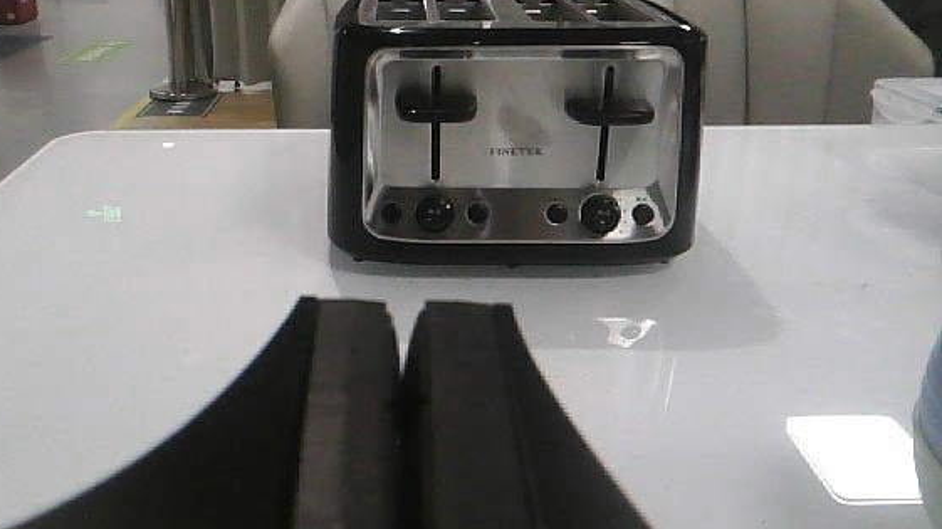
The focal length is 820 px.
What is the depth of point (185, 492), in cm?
7.2
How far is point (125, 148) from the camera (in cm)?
85.8
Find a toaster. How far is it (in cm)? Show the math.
Position in the image: (514, 126)
Edge pixels: (331, 122), (700, 129)
Span in the image = sqrt((700 - 331)^2 + (129 - 122)^2) = 369 px
Actual span ≈ 25.2 cm
Distance = focal length * actual span / span in the image = 820 * 25.2 / 369 = 56.0 cm
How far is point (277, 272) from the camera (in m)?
0.593
